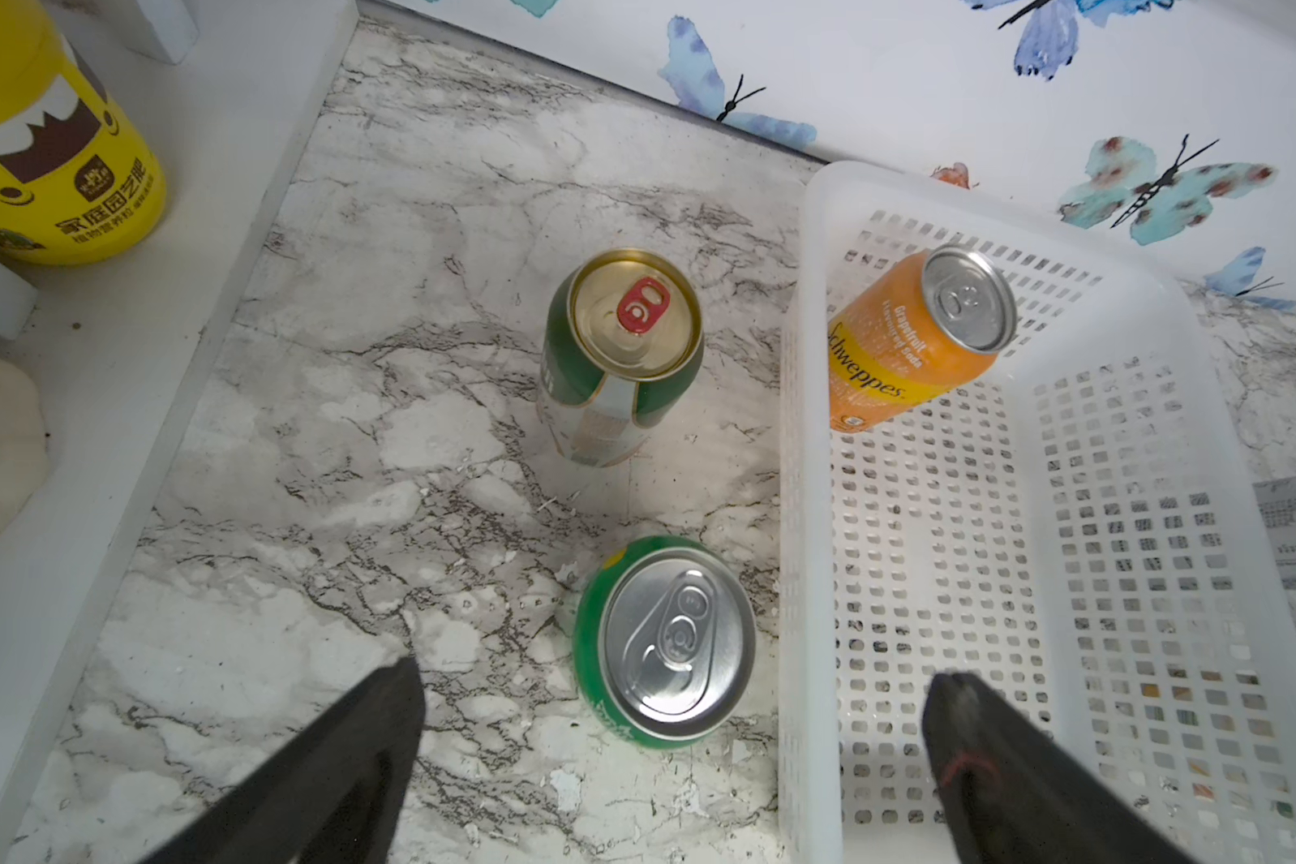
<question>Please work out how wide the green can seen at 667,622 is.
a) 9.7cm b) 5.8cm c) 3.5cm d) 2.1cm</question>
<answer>b</answer>
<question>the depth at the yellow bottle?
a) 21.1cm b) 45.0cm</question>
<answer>a</answer>
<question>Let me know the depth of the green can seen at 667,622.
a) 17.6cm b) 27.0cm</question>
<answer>a</answer>
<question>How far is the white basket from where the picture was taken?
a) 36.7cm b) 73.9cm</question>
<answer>a</answer>
